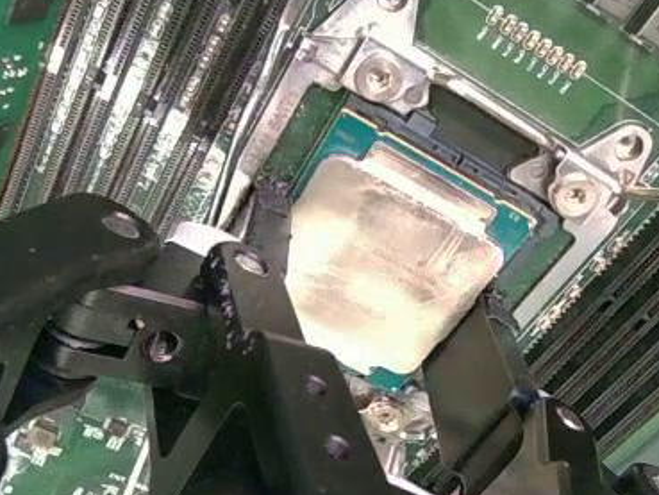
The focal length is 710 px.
the spot at (333, 469)/the spot at (58, 163) farther from lens: the spot at (58, 163)
the spot at (322, 372) distance from lens: 3.5 inches
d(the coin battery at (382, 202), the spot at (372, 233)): not found
cpu (x, y): (390, 263)
